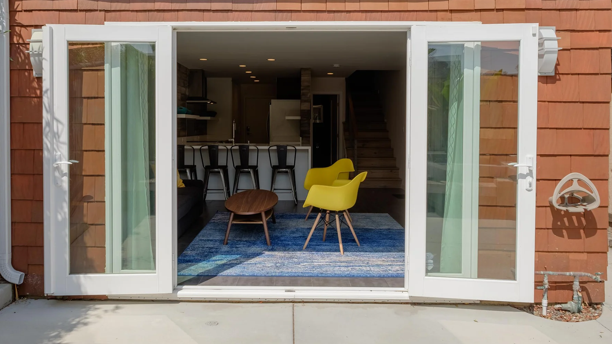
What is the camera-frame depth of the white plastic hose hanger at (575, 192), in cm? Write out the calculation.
Edge pixels: (549, 199), (599, 199)
True span across the view ≈ 33.0 cm
Span in pixels = 599 − 549 = 50 px
Focal length ≈ 450 px
Depth = focal length × true span ÷ span in pixels = 450 × 33.0 ÷ 50 = 297.0 cm
